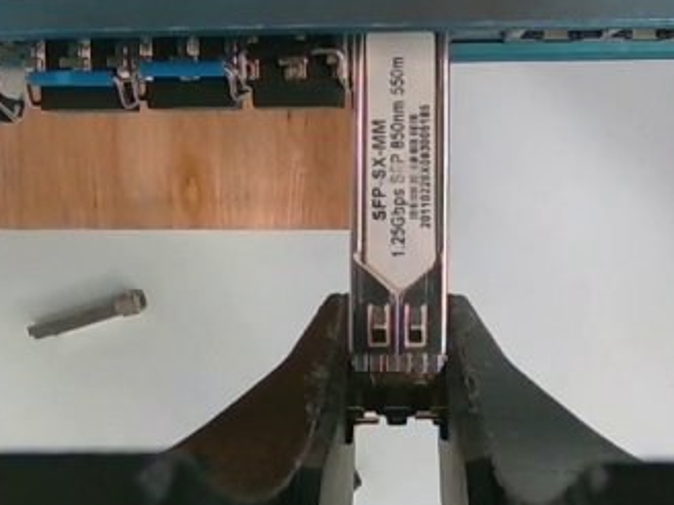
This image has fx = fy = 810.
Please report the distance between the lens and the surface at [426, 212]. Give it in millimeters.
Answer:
roughly 118 millimeters
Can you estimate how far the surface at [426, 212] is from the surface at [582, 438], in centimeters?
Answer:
roughly 4.6 centimeters
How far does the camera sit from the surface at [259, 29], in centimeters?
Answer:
roughly 9.8 centimeters
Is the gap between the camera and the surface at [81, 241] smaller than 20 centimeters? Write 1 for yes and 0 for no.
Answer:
0
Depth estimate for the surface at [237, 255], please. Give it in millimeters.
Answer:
roughly 414 millimeters
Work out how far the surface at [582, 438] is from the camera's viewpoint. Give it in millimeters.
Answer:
roughly 81 millimeters
